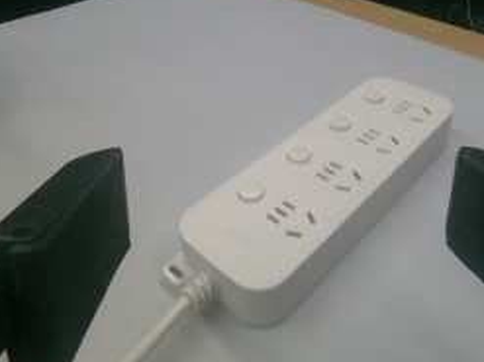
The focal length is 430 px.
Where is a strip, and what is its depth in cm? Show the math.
Position in the image: (322, 194)
Opposite edges: (278, 145), (366, 232)
Apparent span = √((366 − 278)² + (232 − 145)²) = 124 px
Actual span ≈ 7.2 cm
Distance from the camera = focal length × actual span ÷ apparent span = 430 × 7.2 ÷ 124 = 25.0 cm
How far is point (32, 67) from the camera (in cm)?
44.3
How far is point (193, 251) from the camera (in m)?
0.21
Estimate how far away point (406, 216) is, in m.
0.26
